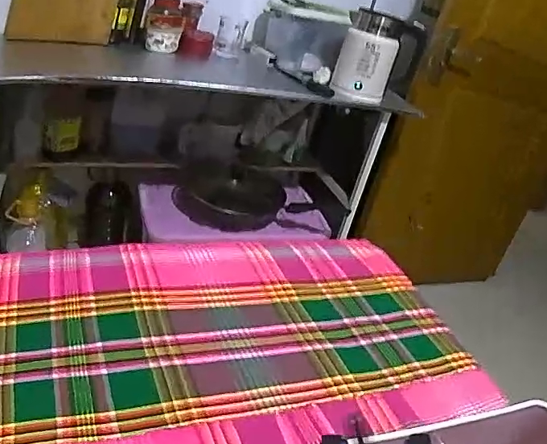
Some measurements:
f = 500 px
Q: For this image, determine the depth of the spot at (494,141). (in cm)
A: The depth is 163.1 centimeters.
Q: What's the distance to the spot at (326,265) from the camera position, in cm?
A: It's roughly 58.7 centimeters from the lens.
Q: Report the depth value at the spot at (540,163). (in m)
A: The spot at (540,163) sits about 1.794 meters away.
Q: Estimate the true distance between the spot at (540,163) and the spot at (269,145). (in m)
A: The distance is about 1.098 meters.
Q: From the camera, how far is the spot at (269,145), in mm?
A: Approximately 1573 millimeters.
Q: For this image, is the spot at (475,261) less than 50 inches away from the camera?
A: no
